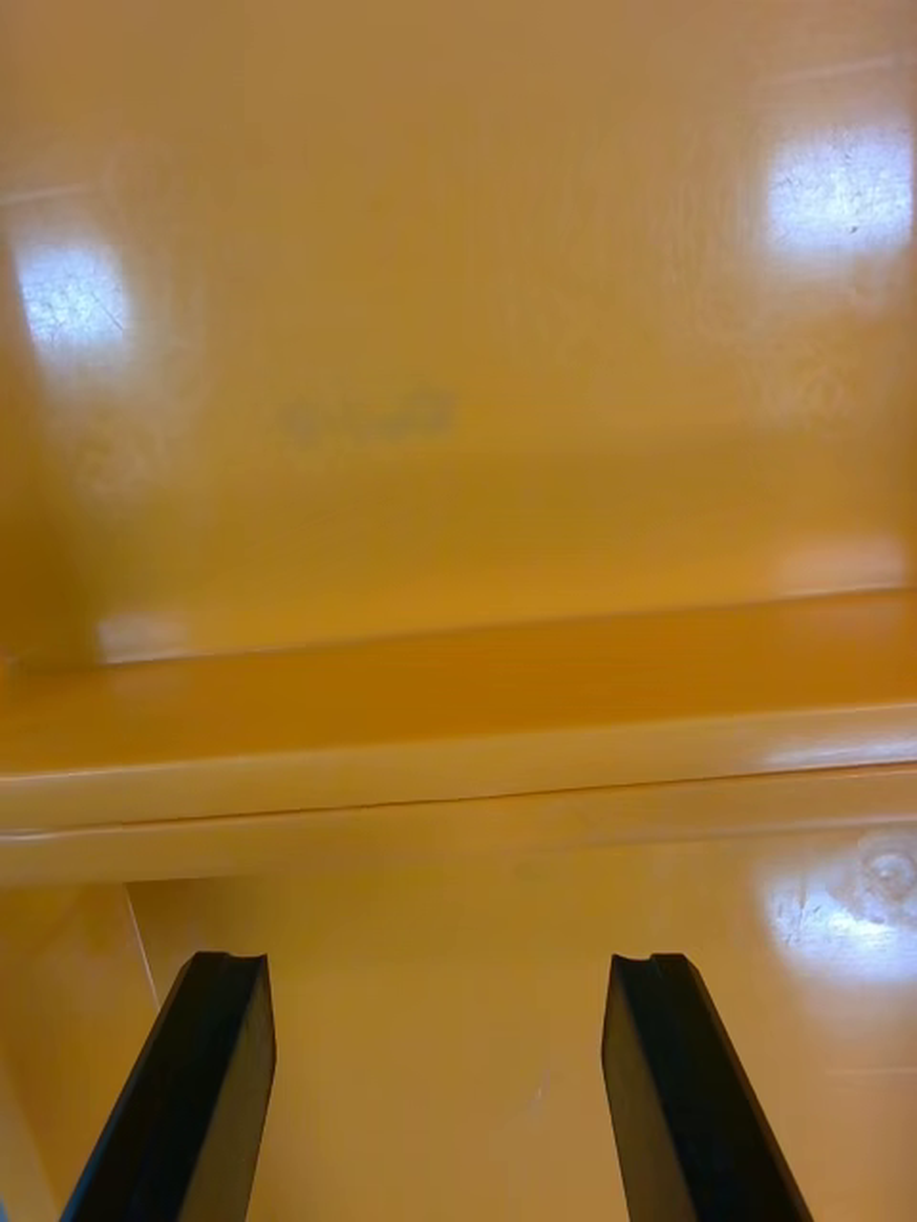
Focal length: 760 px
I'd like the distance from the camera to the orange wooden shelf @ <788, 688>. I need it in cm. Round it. 17cm
